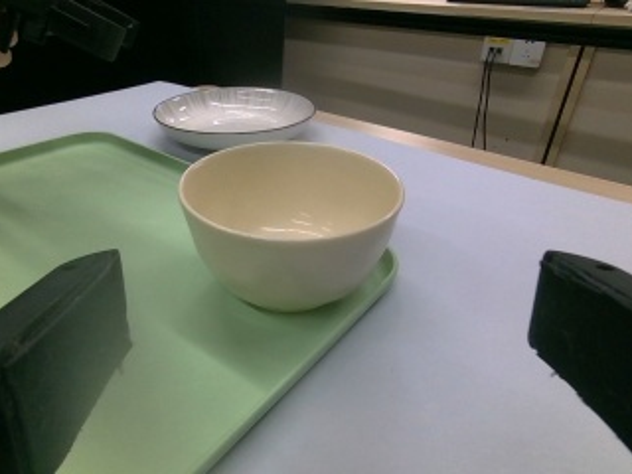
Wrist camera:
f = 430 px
The width of the cream bowl at (x=291, y=202) is 4.0 inches.
The cream bowl at (x=291, y=202) and the white plate at (x=218, y=117) sit about 11.1 inches from each other.
